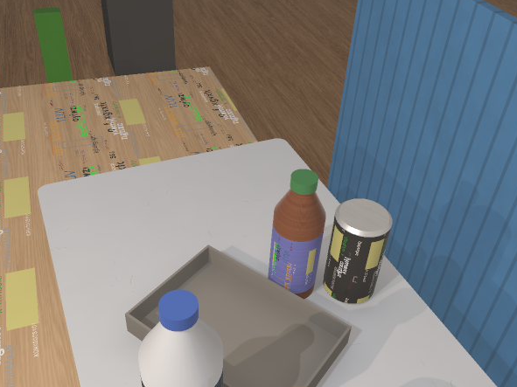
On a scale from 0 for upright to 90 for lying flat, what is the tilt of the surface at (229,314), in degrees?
90
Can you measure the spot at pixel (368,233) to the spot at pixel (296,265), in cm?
9.3
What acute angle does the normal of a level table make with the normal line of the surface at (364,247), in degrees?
90
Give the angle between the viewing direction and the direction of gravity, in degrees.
51
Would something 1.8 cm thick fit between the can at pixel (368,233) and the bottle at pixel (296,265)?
no
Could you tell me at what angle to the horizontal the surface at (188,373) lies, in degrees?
61
